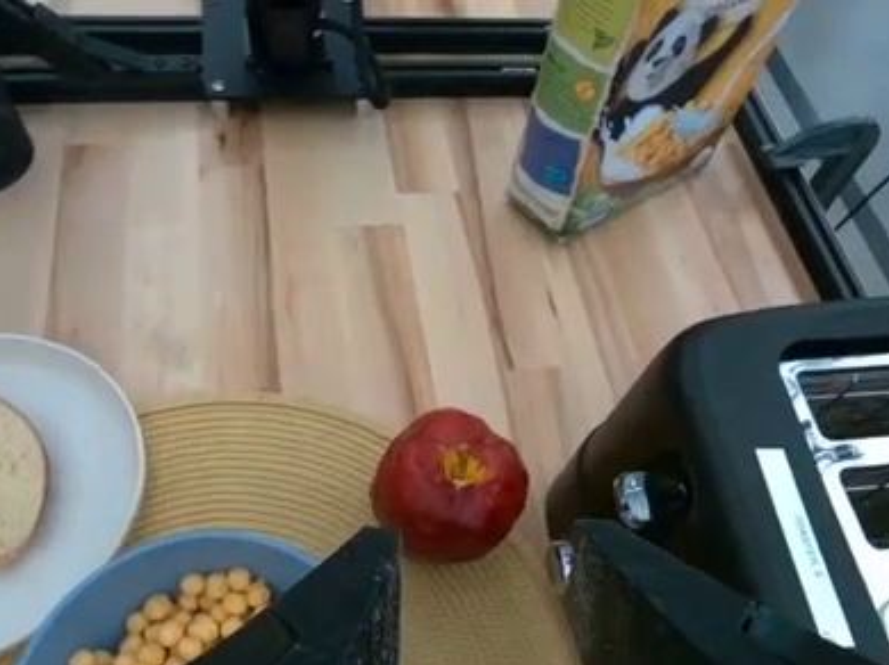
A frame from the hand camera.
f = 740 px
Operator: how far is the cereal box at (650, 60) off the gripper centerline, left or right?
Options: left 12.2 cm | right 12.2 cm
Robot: right 12.2 cm
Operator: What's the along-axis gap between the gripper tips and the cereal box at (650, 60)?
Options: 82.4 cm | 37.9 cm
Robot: 37.9 cm
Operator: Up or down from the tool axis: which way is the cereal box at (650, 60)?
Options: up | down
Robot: up
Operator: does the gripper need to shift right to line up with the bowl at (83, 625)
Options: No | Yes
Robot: No
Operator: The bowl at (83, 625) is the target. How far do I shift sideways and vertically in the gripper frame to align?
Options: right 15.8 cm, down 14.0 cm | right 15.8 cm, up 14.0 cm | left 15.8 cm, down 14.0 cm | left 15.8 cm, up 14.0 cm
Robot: left 15.8 cm, down 14.0 cm
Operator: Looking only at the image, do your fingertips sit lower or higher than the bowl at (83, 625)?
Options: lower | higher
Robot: higher
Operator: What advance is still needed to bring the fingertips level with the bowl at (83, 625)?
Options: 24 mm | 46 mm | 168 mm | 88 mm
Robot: 168 mm
